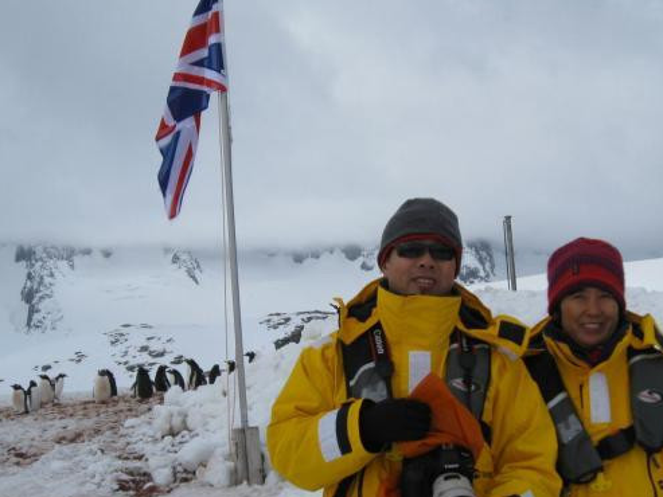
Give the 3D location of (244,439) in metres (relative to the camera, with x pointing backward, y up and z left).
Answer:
(-8.23, -2.35, 1.06)

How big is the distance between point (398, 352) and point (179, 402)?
11.0m

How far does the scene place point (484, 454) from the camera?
2114mm

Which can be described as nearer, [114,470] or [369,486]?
[369,486]

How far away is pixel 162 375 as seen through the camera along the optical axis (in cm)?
2245

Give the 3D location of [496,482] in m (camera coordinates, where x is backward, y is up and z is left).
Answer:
(-2.07, -0.75, -0.53)

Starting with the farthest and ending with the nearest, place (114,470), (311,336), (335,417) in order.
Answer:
(311,336) > (114,470) > (335,417)

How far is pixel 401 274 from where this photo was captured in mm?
2323

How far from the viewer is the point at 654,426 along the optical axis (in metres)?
2.16

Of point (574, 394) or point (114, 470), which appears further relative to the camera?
point (114, 470)

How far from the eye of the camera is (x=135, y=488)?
899cm

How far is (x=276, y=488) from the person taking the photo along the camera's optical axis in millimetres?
7805

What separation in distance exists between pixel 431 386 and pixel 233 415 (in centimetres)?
797

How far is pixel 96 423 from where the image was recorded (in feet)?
48.0

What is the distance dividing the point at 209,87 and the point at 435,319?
739 cm

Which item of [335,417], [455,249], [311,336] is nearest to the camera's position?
[335,417]

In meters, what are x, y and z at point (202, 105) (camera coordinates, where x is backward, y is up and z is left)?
(-9.26, 1.88, 1.68)

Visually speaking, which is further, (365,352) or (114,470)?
(114,470)

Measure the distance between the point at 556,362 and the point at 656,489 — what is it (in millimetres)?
553

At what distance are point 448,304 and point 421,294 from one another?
0.34 ft

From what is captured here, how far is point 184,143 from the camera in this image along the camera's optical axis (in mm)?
9308

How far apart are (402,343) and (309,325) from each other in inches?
403

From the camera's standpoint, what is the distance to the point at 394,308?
2.25 metres
